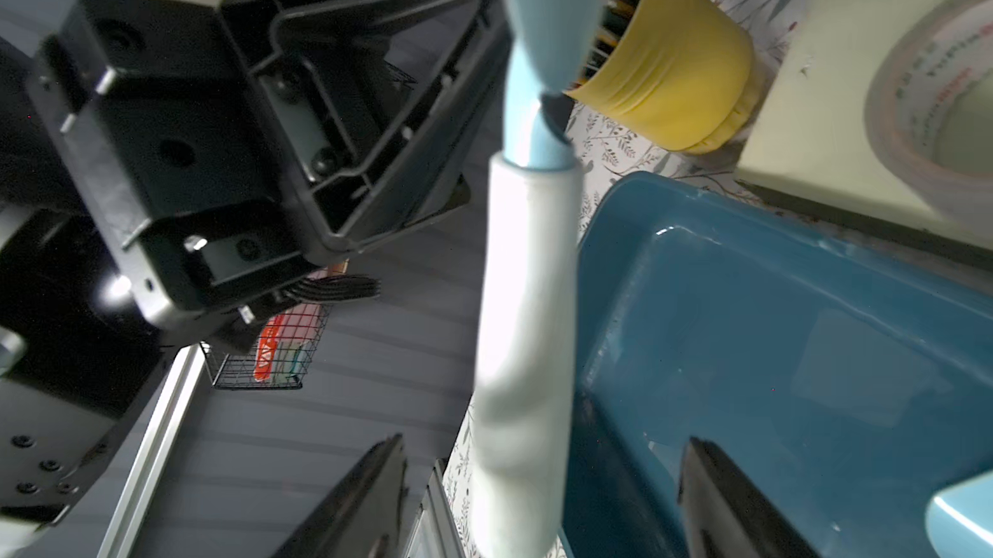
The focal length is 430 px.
Prompt: How far off are the gripper fingertips from the yellow pencil cup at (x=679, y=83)? Answer in centimeters. Roughly is fine.
Response: 27 centimeters

